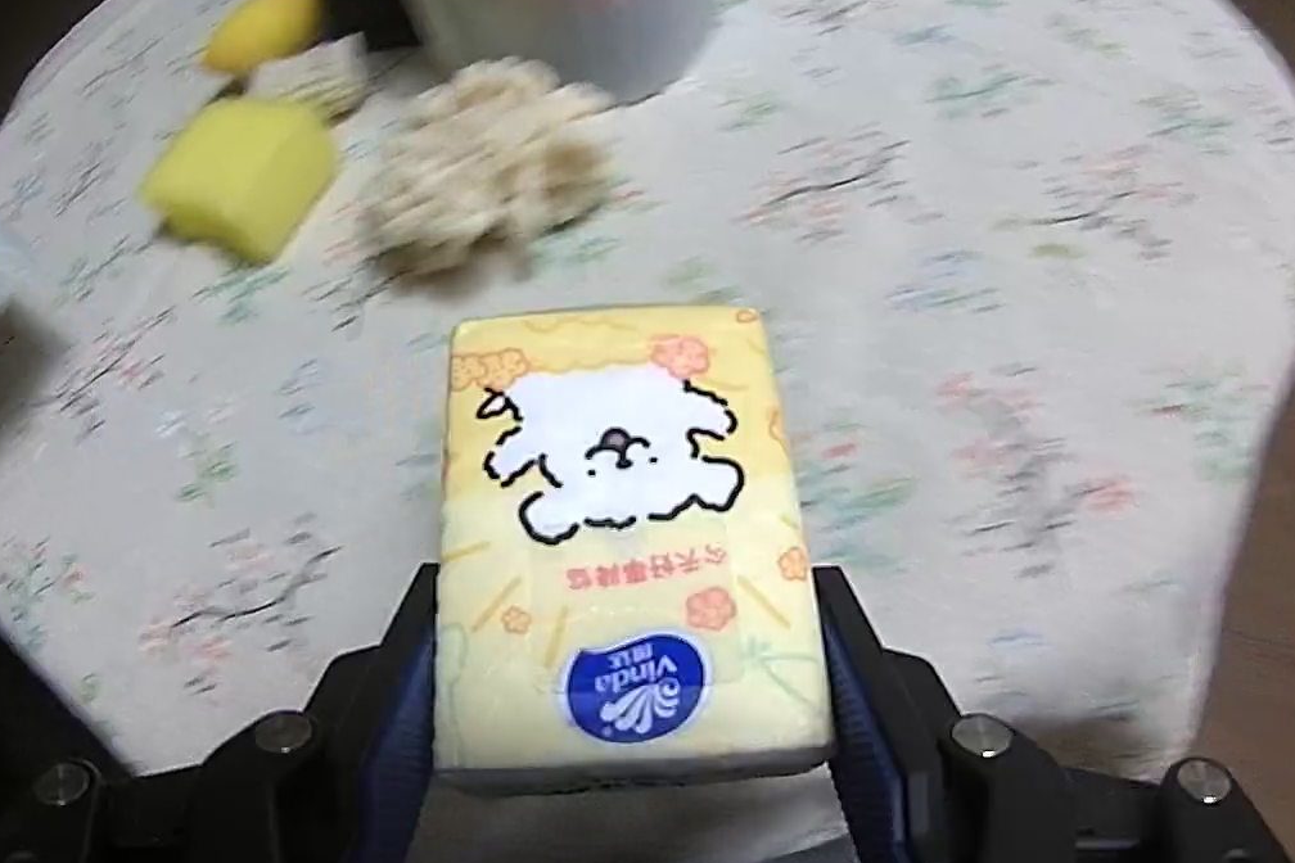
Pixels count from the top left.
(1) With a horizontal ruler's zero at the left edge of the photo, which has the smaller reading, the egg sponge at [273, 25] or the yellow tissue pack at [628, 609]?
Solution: the egg sponge
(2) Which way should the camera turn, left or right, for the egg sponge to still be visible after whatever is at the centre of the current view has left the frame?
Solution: left
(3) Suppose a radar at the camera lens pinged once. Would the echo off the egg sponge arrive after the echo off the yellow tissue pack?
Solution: yes
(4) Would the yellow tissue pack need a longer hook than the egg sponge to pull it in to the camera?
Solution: no
